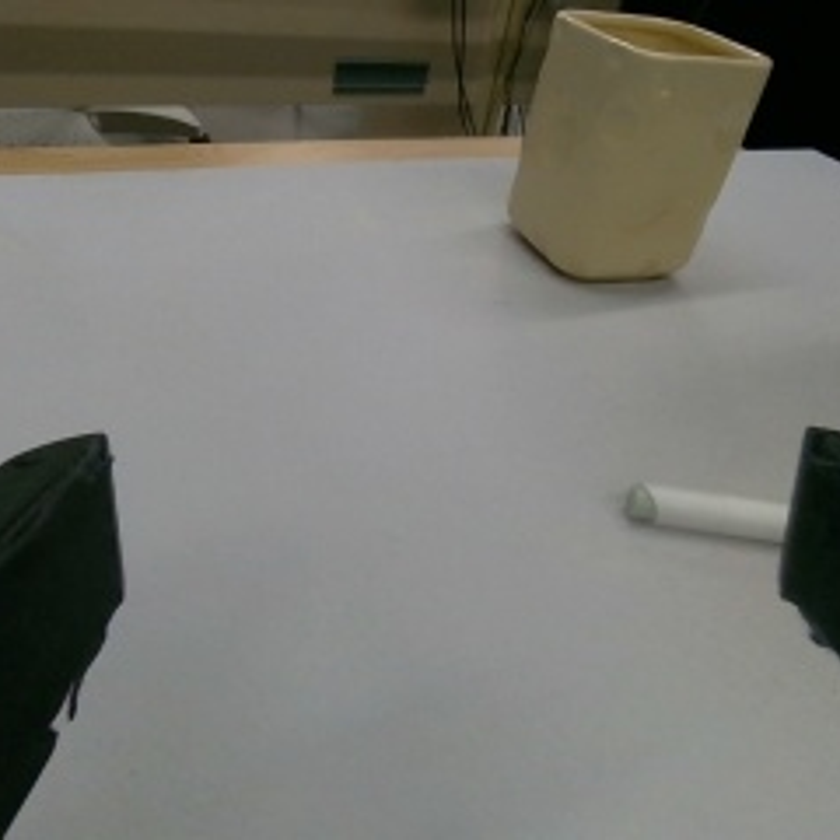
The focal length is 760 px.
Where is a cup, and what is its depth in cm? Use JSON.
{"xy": [649, 89], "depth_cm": 31.4}
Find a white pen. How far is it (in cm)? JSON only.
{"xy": [663, 505], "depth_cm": 24.1}
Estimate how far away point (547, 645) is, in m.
0.20
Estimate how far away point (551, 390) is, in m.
0.30
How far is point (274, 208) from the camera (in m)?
0.40
